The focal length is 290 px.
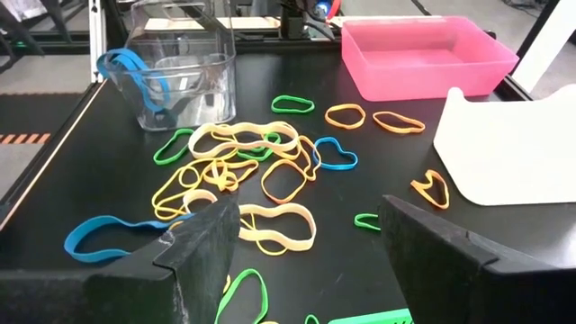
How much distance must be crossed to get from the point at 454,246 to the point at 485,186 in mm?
336

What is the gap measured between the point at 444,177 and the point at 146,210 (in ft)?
1.219

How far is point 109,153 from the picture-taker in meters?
0.407

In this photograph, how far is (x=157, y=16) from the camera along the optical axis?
1.905 feet

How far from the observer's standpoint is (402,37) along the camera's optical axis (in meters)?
0.592

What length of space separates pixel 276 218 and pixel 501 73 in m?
0.440

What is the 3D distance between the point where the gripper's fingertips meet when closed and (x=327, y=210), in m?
0.238

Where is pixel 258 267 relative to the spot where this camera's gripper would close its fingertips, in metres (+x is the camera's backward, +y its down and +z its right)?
(-0.184, 0.090, -0.039)

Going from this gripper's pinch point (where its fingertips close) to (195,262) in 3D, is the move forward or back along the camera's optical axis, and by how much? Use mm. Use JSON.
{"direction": "back", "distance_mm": 43}

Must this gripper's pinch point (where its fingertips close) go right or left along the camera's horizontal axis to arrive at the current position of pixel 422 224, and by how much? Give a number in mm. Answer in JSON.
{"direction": "right", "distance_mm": 27}

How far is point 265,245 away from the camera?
0.310 metres

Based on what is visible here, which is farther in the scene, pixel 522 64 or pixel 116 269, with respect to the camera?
pixel 522 64

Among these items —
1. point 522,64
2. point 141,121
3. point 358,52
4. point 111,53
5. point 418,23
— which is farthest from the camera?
point 522,64

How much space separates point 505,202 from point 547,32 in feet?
5.482

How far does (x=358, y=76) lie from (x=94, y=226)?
0.437m

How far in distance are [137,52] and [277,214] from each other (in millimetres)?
477

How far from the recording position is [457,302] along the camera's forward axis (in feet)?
0.222

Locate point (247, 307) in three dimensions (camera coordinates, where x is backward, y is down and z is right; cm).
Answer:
(-26.7, 13.5, -3.6)

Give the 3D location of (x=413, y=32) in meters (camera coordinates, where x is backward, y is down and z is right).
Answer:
(-0.588, -0.257, 0.257)

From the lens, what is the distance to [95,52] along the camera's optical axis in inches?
23.36

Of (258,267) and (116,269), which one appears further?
(258,267)

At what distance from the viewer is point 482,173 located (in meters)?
0.324

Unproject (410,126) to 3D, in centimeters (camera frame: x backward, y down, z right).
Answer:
(-44.9, -5.1, 19.1)

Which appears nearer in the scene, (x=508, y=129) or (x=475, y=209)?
(x=475, y=209)

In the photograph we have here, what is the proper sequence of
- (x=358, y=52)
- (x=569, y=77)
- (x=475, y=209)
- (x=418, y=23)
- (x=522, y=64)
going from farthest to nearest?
(x=569, y=77) > (x=522, y=64) > (x=418, y=23) > (x=358, y=52) > (x=475, y=209)

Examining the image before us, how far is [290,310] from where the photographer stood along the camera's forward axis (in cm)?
26.5

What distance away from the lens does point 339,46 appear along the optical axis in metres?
0.613
